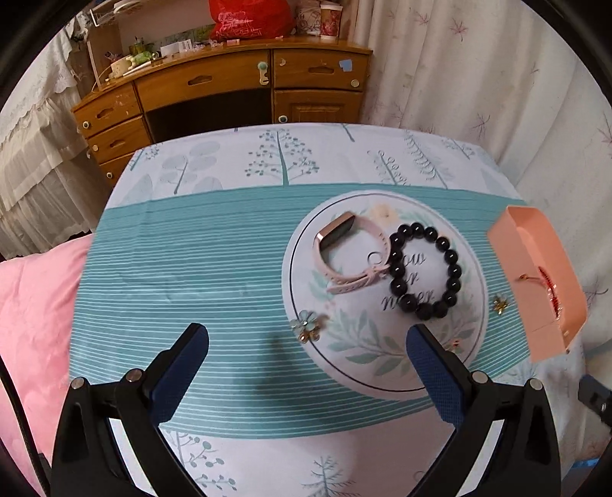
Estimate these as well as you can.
[request] Give me the depth of the gold flower charm near (500, 305). A rough figure will do. Reply in plain English.
[reply] The camera sees the gold flower charm near (500, 305) at a depth of 17 centimeters.
[request] Give me the depth of the wooden desk near (230, 88). A rough figure will do. Reply in plain English.
[reply] The camera sees the wooden desk near (230, 88) at a depth of 61 centimeters.
[request] Give me the depth of the pink watch near (340, 249). A rough figure will do. Reply in plain English.
[reply] The camera sees the pink watch near (340, 249) at a depth of 20 centimeters.
